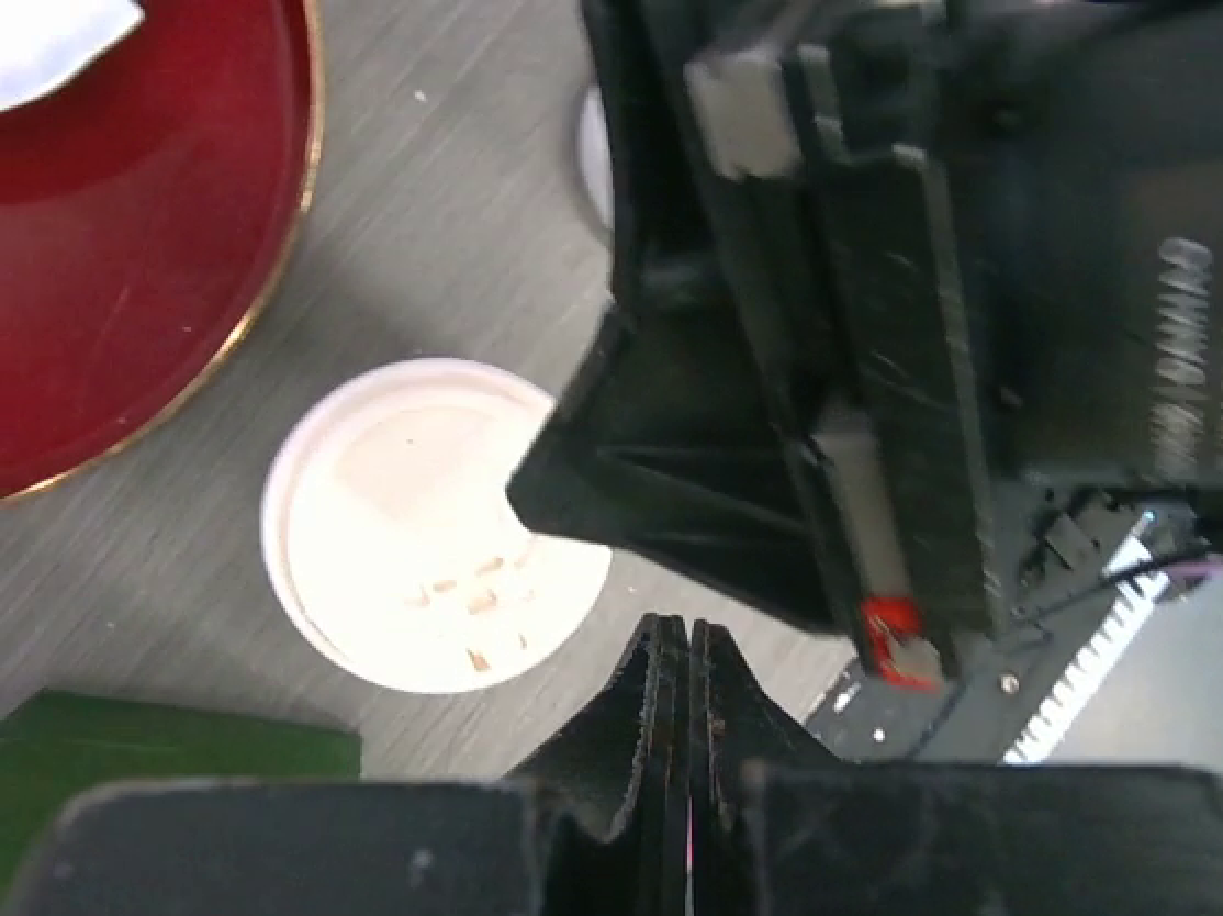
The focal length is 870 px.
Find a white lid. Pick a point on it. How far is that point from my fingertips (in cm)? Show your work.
Where the fingertips would meet: at (685, 637), depth ≈ 14.9 cm
White lid: at (407, 572), depth ≈ 22.2 cm
Forward = object depth - fingertip depth = 22.2 - 14.9 = 7.3 cm
Right of the fingertips ≈ -7.3 cm
Down from the fingertips ≈ -0.8 cm
Distance = sqrt(forward^2 + right^2 + down^2) = sqrt(7.3^2 + (-7.3)^2 + (-0.8)^2) = 10.4 cm
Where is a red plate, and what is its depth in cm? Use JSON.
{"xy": [159, 176], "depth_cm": 28.6}
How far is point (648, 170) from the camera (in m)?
0.097
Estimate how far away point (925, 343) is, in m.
0.082
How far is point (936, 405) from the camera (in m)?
0.087
